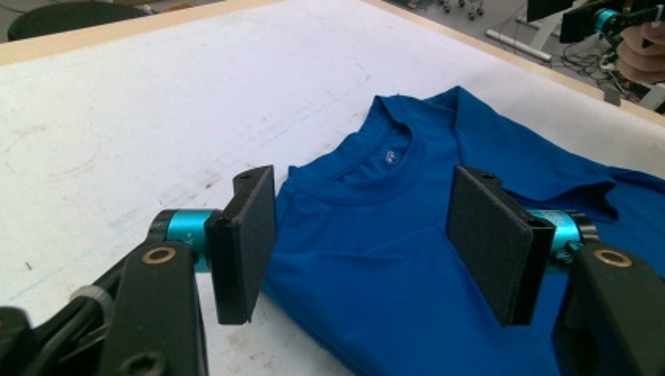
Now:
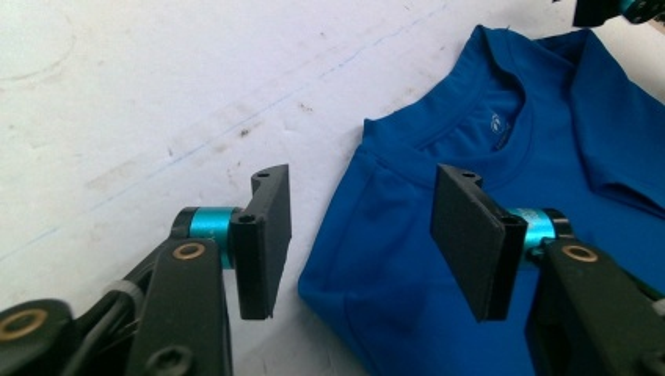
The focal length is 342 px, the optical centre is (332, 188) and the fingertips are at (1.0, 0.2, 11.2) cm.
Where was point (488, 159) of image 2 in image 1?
[380, 180]
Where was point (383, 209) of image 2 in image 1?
[301, 220]
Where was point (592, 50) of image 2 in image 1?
[464, 100]
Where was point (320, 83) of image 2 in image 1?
[262, 150]
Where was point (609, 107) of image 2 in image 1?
[487, 135]
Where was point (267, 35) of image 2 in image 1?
[225, 125]
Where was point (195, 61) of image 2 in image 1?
[176, 147]
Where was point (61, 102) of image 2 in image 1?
[93, 181]
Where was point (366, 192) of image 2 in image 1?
[288, 210]
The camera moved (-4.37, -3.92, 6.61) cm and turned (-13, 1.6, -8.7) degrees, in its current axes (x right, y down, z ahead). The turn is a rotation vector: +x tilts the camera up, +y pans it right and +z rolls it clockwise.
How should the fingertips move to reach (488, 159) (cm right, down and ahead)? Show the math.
In image 1: (380, 180)
Lens distortion: small
Corrected for the turn = (380, 180) rotated by (13, -1.6, 8.7) degrees = (378, 108)
Parallax in x = 378 − 488 = -110 px
Pixels from centre = 378 − 332 = 46 px
Depth = (focal length × move right − pixels from centre × move ahead) ÷ parallax = (342 × (-4.37) − 46 × 6.61) ÷ (-110) = (-1494.54 − 304.06) ÷ (-110) = -1798.6 ÷ (-110) = 16.4 cm
Right of the camera = (x − centre x) × depth ÷ focal length = (488 − 332) × 16.4 ÷ 342 = 7.5 cm
Down from the camera = (y − centre y) × depth ÷ focal length = (159 − 188) × 16.4 ÷ 342 = -1.4 cm
Offset = (right, down, depth) − fingertips = (7.5, -1.4, 16.4) − (1.0, 0.2, 11.2) = (6.5, -1.6, 5.2) cm
If I closed now, would that point be between the fingertips? no
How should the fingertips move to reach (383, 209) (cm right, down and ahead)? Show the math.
In image 1: (301, 220)
Lens distortion: small
Corrected for the turn = (301, 220) rotated by (13, -1.6, 8.7) degrees = (293, 136)
Parallax in x = 293 − 383 = -90 px
Pixels from centre = 293 − 332 = -39 px
Depth = (focal length × move right − pixels from centre × move ahead) ÷ parallax = (342 × (-4.37) − (-39) × 6.61) ÷ (-90) = (-1494.54 − (-257.79)) ÷ (-90) = -1236.75 ÷ (-90) = 13.7 cm
Right of the camera = (x − centre x) × depth ÷ focal length = (383 − 332) × 13.7 ÷ 342 = 2.0 cm
Down from the camera = (y − centre y) × depth ÷ focal length = (209 − 188) × 13.7 ÷ 342 = 0.8 cm
Offset = (right, down, depth) − fingertips = (2.0, 0.8, 13.7) − (1.0, 0.2, 11.2) = (1.0, 0.6, 2.5) cm
If I closed now, would that point be between the fingertips? no
